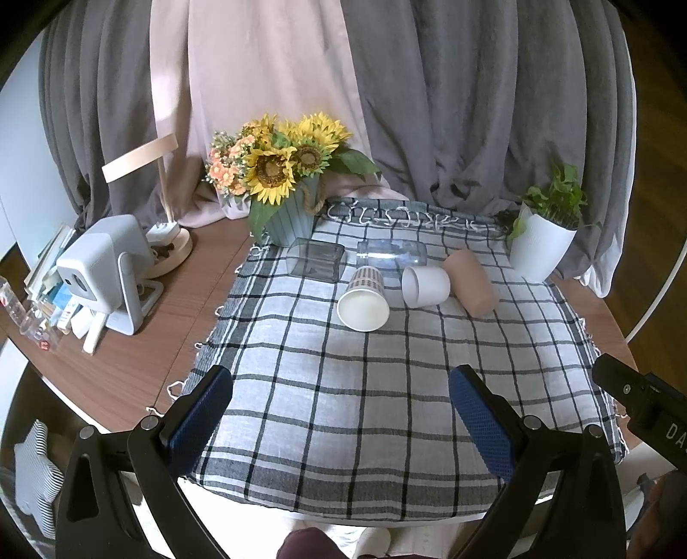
Prompt: Let me know the depth of the table at (129, 352).
Response: Close to 35.2 centimetres.

Prompt: Find a checked cloth and give the pixel.
Response: (343, 387)

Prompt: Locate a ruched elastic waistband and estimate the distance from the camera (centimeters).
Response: I'd need a view that shows the ruched elastic waistband, and this one doesn't.

Prompt: depth of the surface at (289, 218)
Response: 50.0 centimetres.

